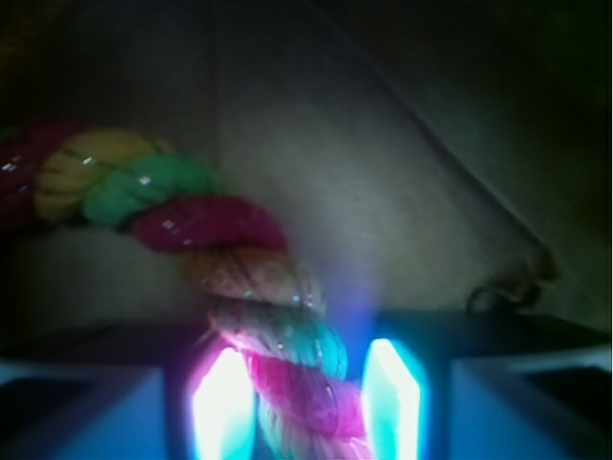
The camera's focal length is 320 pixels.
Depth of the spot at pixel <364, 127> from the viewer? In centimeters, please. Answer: 7.9 centimeters
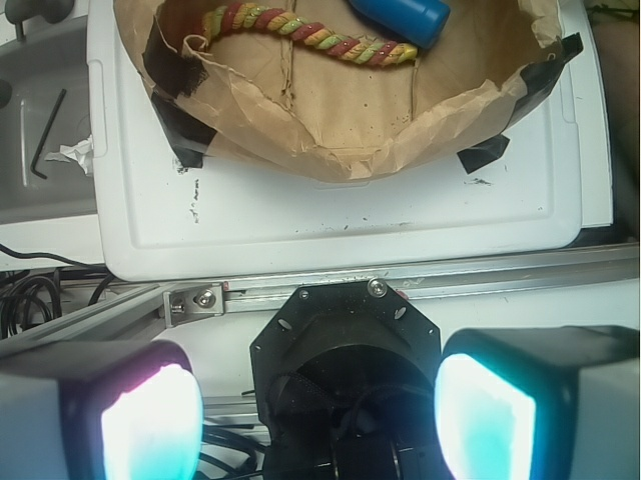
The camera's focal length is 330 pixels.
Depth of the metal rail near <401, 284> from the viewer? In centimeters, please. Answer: 29.2 centimeters
